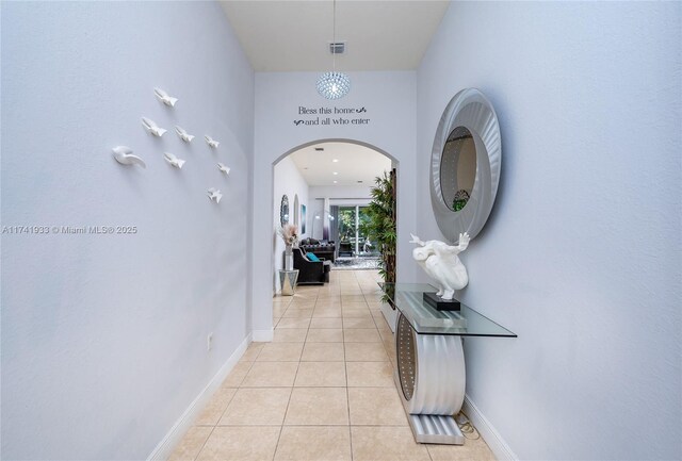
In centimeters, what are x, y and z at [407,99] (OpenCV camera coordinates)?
(82, -161, 354)

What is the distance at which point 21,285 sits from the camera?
0.93 meters

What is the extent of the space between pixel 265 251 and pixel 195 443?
79.4 inches

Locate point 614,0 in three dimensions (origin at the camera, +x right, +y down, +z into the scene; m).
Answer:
(0.94, -0.79, 0.99)

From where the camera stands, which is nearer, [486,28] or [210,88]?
[486,28]

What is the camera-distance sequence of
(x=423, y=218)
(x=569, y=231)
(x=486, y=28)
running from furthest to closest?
(x=423, y=218) > (x=486, y=28) > (x=569, y=231)

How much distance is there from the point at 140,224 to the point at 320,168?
801 centimetres

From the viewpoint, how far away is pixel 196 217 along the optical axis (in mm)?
2088

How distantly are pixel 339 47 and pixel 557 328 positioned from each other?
314 cm

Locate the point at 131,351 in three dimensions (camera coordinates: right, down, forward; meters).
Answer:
(-1.02, 0.59, 1.40)

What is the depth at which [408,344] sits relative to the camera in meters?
2.38

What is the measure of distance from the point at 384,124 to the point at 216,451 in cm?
345

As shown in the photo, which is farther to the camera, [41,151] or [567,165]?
[567,165]

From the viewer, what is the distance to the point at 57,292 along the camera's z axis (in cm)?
104

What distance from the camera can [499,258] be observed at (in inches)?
67.1

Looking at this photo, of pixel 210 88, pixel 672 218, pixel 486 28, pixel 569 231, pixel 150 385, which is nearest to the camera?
pixel 672 218

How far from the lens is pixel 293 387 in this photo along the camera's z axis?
2498 millimetres

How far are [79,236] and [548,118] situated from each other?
6.71 feet

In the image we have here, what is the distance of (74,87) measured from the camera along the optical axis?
110 cm

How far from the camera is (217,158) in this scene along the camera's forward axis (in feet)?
8.13

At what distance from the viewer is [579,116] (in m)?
1.13

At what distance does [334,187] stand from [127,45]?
457 inches

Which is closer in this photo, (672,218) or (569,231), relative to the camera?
(672,218)
